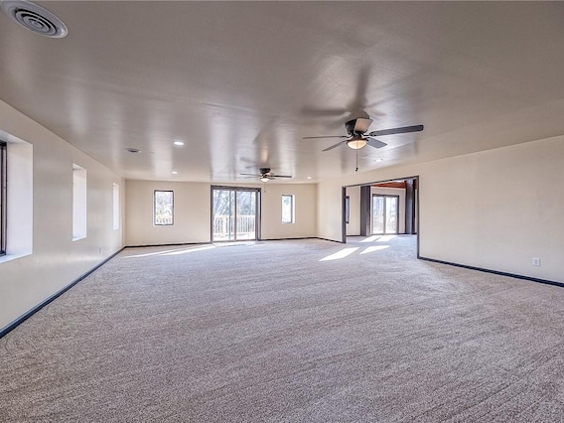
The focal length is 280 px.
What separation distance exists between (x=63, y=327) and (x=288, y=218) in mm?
8982

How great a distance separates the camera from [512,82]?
2.53 meters

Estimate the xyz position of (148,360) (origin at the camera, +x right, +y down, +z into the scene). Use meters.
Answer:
(-1.07, 1.20, 2.24)

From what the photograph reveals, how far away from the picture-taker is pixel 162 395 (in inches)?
71.7

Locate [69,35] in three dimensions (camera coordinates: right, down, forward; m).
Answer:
(-1.31, -1.08, 1.70)

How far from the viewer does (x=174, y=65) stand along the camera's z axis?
2105 mm

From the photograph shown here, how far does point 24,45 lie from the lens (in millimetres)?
1796

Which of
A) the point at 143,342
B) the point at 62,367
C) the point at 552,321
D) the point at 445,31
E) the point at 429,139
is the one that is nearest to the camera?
the point at 445,31

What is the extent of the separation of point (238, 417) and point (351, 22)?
94.8 inches

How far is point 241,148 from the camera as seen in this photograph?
4761 mm

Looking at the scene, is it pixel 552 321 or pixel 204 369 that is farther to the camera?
pixel 552 321

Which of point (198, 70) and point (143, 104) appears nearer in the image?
point (198, 70)

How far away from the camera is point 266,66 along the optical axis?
7.07 feet

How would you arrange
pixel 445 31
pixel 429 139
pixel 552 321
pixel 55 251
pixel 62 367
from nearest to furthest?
pixel 445 31
pixel 62 367
pixel 552 321
pixel 55 251
pixel 429 139

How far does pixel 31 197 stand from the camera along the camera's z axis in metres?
3.13

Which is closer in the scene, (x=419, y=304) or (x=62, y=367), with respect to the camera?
(x=62, y=367)

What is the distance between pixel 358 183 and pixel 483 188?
367 centimetres

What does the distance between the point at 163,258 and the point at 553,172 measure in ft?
25.2

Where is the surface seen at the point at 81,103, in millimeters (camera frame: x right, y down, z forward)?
(-2002, -1076, 2767)

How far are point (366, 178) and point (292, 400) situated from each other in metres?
7.35

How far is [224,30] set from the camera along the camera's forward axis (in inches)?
67.9

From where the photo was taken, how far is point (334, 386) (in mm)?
1953

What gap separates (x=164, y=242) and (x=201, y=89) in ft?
26.2
